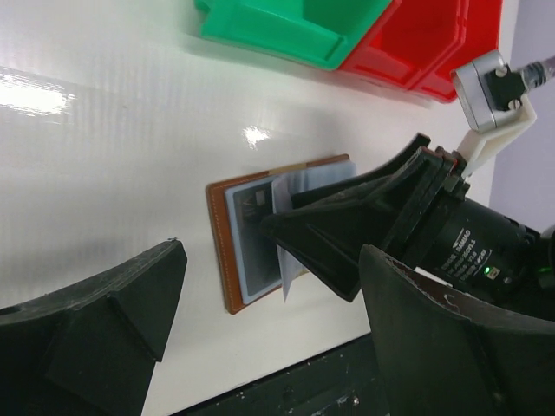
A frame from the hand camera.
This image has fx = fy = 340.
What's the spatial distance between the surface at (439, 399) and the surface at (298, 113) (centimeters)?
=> 25.3 centimeters
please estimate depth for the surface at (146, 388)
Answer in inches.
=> 4.3 inches
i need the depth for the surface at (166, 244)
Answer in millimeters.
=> 134 millimeters
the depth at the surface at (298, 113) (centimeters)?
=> 29.3 centimeters
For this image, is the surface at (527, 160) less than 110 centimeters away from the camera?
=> yes
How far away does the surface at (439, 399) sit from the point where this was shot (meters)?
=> 0.074 meters
